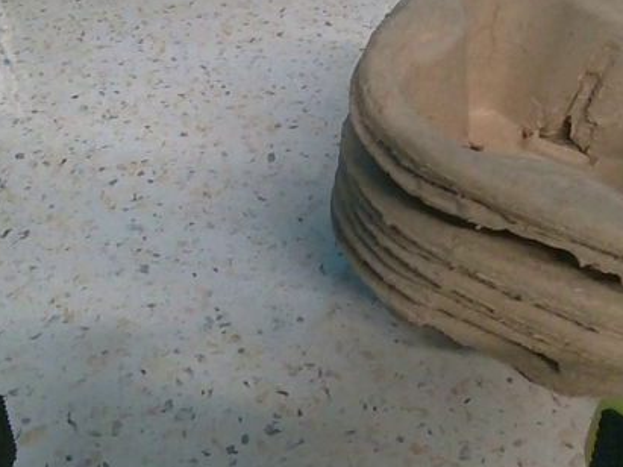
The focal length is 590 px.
the carriers located at (560, 182) depth (from camera) - 11.2 cm.
pixel (443, 288) distance from lens - 13.4 cm.
depth of pixel (405, 284) - 13.8 cm.
pixel (199, 390) distance from lens - 17.1 cm.
nearest to cam (pixel (432, 457)|pixel (134, 281)) - Pixel (432, 457).
